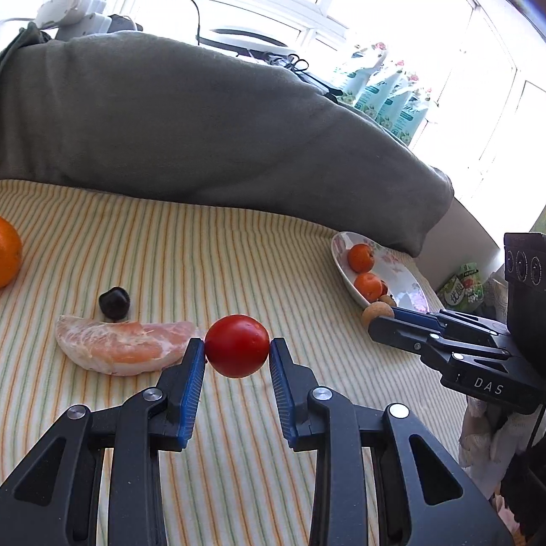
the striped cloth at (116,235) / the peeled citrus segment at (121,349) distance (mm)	138
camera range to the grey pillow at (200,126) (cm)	23
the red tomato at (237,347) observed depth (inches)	4
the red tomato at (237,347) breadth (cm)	3
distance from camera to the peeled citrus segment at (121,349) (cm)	14
